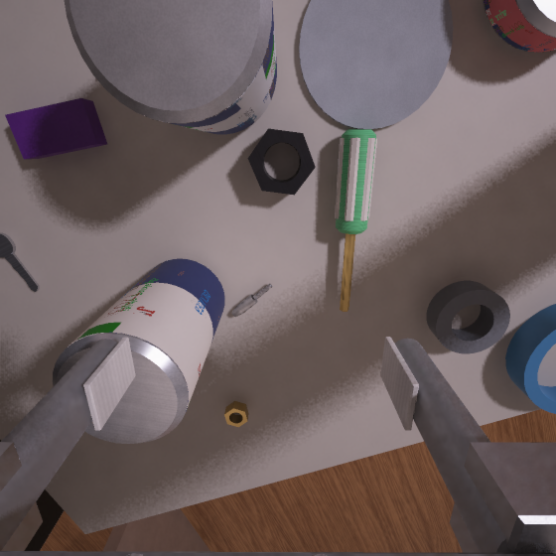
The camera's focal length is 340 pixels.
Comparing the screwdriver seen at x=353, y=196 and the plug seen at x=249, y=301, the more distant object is the plug.
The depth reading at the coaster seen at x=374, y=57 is 21 cm.
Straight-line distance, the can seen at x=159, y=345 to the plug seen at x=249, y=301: 11 cm.
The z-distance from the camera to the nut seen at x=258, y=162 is 22 cm.
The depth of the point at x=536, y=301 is 27 cm.
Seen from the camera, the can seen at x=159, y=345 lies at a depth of 16 cm.
